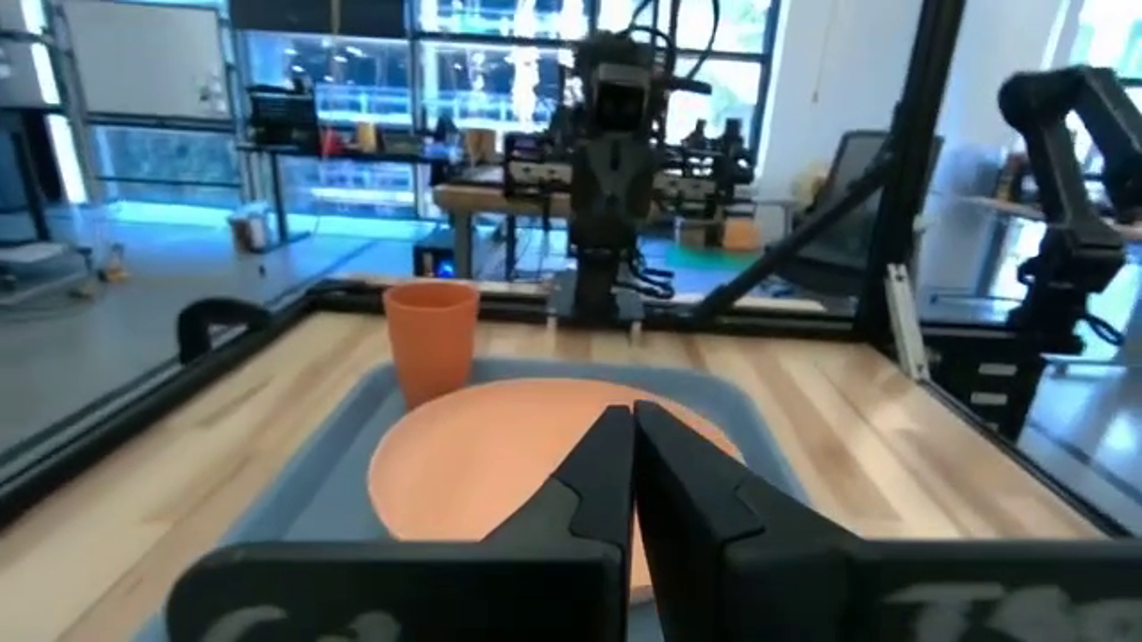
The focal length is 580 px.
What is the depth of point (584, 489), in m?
0.070
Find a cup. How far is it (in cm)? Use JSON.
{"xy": [430, 345], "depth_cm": 46.6}
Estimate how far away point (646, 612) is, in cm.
31.7
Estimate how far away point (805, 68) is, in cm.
383.9
